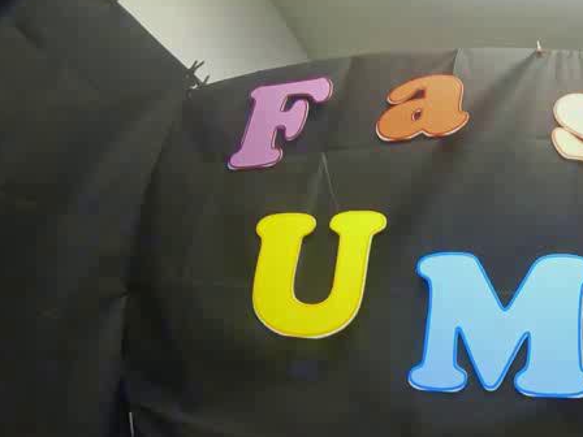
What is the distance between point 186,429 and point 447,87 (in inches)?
41.23

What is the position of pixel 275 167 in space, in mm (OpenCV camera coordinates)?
(-44, -132, 984)

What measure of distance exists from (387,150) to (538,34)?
129.3 cm

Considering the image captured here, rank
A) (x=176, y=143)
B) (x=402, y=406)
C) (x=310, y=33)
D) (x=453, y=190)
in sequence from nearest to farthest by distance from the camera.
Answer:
(x=402, y=406) → (x=453, y=190) → (x=176, y=143) → (x=310, y=33)

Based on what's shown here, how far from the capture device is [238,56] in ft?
5.39

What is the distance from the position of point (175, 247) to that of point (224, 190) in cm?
19.3

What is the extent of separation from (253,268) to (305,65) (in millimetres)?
602

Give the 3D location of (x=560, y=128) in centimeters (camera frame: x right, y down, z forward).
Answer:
(50.6, -24.1, 73.3)

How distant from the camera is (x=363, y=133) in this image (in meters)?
0.92

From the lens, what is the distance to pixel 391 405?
69.2 centimetres

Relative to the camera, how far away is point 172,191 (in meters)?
1.11

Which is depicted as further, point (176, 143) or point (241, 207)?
point (176, 143)

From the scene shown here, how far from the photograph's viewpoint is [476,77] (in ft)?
2.82

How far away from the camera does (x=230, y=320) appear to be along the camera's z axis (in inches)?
35.55

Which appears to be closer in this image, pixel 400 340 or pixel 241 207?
pixel 400 340

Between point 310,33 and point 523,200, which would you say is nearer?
point 523,200

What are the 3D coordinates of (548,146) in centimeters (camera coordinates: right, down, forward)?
(47.7, -18.8, 72.8)

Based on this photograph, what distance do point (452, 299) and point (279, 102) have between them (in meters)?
0.70

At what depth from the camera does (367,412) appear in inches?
27.84

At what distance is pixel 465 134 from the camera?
31.96 inches

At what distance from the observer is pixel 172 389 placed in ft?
3.07

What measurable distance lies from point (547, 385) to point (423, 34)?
1817 millimetres

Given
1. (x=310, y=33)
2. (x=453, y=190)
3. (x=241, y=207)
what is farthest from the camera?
(x=310, y=33)
